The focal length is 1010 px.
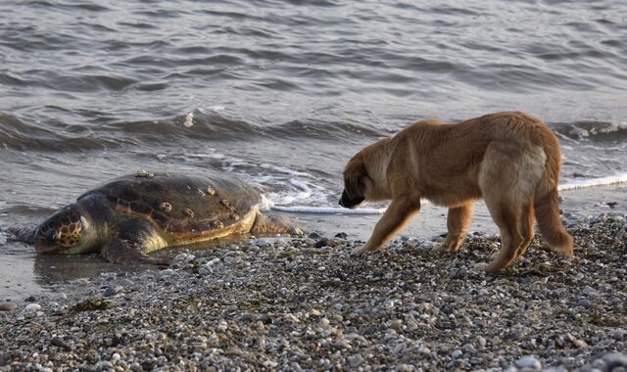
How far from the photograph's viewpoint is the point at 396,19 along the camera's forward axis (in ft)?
70.3

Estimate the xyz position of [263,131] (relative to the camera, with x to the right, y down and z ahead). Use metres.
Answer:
(-0.69, -0.75, 13.92)

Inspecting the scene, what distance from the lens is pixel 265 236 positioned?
32.8 ft

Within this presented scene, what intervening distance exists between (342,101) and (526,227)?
8.84 m

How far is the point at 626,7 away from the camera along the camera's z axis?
85.1ft

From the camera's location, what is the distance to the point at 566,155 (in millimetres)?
13719

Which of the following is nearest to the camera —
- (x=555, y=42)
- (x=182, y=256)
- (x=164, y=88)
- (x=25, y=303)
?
(x=25, y=303)

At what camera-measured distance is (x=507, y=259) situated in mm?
7078

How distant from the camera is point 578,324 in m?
5.82

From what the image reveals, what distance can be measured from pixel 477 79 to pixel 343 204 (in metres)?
10.0

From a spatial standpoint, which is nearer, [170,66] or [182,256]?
[182,256]

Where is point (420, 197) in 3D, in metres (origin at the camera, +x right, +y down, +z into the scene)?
(0.81, 0.09, 7.63)

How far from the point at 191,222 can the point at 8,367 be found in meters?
4.22

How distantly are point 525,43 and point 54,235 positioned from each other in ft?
45.2

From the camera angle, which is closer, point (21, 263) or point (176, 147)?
point (21, 263)

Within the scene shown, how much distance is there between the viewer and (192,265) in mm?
8305

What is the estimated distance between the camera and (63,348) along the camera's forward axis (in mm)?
5734

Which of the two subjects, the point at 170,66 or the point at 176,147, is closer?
the point at 176,147

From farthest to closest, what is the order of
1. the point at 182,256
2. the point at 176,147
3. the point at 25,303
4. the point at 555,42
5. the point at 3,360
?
1. the point at 555,42
2. the point at 176,147
3. the point at 182,256
4. the point at 25,303
5. the point at 3,360

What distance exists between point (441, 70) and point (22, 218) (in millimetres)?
9807

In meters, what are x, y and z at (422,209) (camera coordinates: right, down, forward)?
(1.14, 0.25, 10.59)

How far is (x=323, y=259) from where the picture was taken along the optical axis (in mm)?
7875

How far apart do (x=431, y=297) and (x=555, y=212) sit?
3.53 ft
